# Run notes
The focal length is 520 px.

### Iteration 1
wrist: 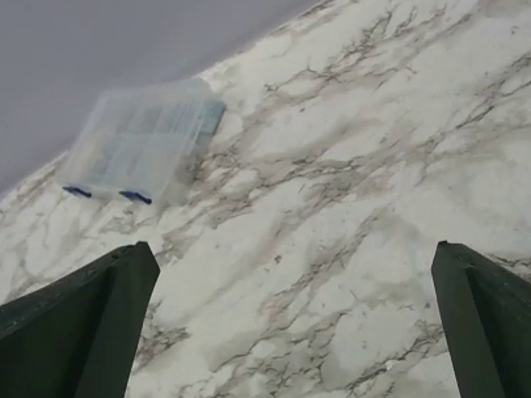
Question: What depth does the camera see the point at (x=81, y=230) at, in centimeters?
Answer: 63.6 centimetres

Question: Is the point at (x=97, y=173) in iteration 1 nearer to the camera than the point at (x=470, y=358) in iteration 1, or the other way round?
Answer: The point at (x=470, y=358) in iteration 1


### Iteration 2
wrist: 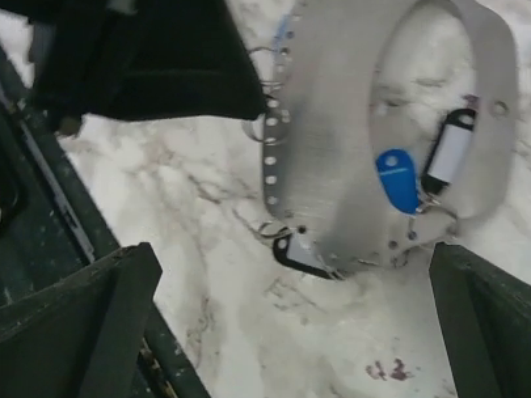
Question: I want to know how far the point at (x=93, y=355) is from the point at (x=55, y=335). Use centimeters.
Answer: 1.8 centimetres


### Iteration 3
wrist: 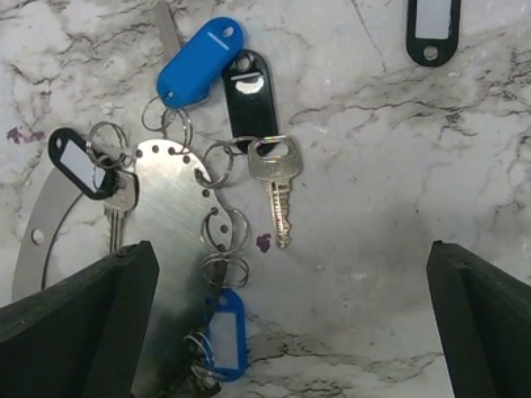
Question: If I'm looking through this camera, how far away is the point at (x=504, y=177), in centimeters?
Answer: 20.8 centimetres


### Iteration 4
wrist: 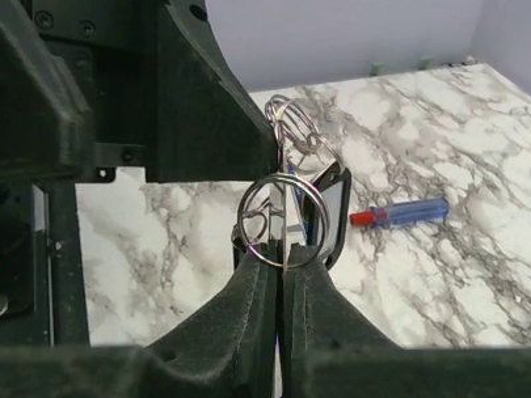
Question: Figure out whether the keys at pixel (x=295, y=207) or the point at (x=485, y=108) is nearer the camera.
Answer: The keys at pixel (x=295, y=207)

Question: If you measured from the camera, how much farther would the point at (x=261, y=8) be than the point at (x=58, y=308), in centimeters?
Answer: 27.7 centimetres

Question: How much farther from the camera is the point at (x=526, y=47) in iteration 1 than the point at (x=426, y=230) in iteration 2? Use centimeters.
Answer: 14.2 centimetres

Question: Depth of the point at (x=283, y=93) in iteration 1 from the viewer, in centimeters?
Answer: 52.2 centimetres

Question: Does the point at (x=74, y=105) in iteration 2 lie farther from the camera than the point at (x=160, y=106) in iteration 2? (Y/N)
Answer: N

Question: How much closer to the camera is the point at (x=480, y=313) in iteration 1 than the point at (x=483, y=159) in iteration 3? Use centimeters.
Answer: 10.3 centimetres

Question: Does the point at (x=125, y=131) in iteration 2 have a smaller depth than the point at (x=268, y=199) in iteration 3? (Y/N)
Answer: N

